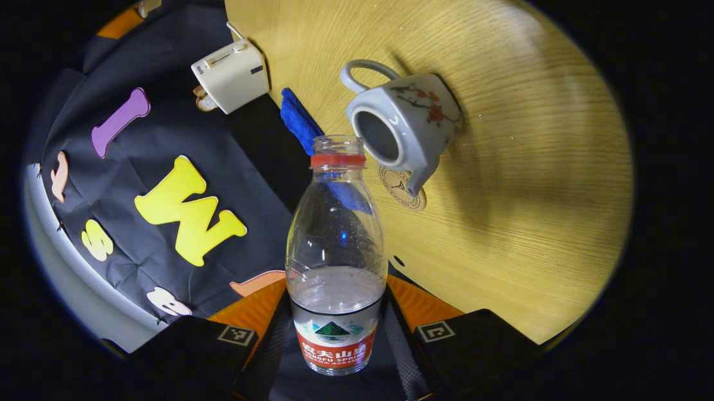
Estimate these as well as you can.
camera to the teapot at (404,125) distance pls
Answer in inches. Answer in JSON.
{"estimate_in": 3.3}
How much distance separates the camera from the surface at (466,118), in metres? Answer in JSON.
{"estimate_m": 0.110}
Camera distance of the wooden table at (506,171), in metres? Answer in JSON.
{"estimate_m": 0.112}
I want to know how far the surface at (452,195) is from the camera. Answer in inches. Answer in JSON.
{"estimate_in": 7.5}
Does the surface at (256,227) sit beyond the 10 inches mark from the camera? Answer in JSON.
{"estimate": true}
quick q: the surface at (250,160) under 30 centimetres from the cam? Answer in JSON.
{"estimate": false}
